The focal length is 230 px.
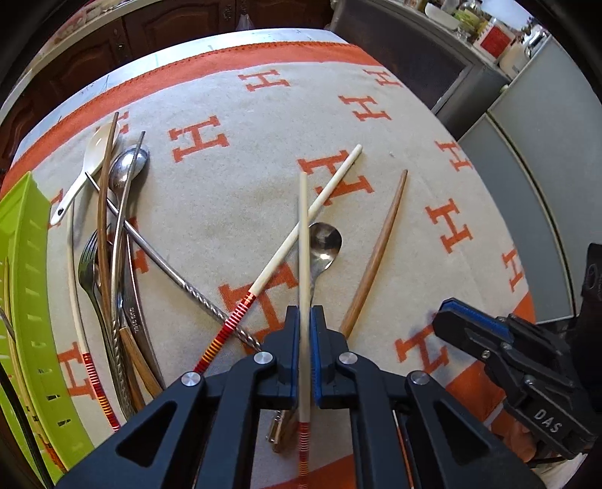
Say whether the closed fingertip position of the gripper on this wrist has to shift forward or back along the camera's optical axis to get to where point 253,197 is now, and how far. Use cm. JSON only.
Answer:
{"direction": "forward", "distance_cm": 2.4}

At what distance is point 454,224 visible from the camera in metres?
0.18

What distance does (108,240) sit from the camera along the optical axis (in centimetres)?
12.5

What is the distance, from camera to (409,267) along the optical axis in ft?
0.52

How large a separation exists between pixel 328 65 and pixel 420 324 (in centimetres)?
31.7

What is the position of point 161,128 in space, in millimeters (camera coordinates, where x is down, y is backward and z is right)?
(-116, -161, -127)

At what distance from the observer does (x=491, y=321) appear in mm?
104

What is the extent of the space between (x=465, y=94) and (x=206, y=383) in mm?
679

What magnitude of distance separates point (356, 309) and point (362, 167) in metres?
0.12

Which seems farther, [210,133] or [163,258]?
[210,133]

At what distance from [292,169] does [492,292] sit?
0.726 ft

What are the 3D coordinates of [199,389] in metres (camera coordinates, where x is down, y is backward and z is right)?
(0.044, -0.061, -0.033)

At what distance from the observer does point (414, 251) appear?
0.16 meters

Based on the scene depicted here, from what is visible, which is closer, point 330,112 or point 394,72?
point 330,112

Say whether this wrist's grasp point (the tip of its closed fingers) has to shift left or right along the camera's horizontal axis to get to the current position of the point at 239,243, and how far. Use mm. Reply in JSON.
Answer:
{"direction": "left", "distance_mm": 38}

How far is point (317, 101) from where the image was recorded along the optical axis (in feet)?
0.65

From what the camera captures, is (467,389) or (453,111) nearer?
(467,389)

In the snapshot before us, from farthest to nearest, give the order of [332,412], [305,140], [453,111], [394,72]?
[394,72]
[453,111]
[305,140]
[332,412]

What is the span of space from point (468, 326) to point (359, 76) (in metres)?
0.30

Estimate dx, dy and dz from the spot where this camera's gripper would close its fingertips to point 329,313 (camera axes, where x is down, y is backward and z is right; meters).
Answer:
(0.002, -0.010, 0.019)

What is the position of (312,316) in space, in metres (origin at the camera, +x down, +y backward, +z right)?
(0.030, -0.110, 0.006)

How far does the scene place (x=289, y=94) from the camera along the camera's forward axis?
0.20 meters

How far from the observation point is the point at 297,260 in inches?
5.78

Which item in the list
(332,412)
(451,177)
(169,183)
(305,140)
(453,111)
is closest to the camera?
(332,412)

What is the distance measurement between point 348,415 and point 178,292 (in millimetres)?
134

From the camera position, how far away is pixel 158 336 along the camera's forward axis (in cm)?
11.9

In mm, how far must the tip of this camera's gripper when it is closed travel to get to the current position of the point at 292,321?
25
